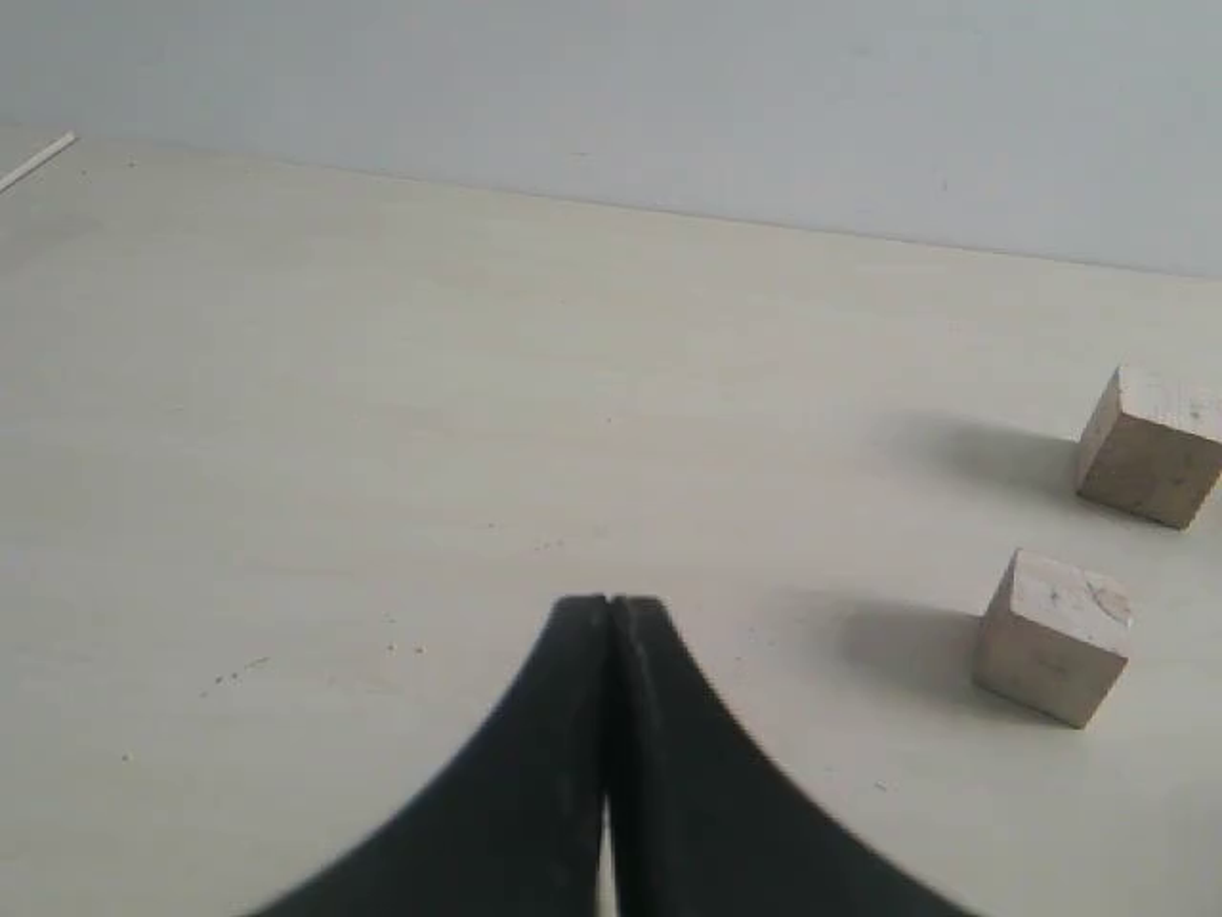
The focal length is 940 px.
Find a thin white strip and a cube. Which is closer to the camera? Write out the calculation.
Thin white strip: pixel (65, 142), depth ≈ 64.6 cm
Cube: pixel (1054, 629), depth ≈ 32.3 cm
Compare the depths: 32.3 < 64.6
Closer to the camera: cube
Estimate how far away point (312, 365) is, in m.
0.47
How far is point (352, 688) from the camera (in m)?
0.32
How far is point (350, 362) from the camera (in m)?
0.47
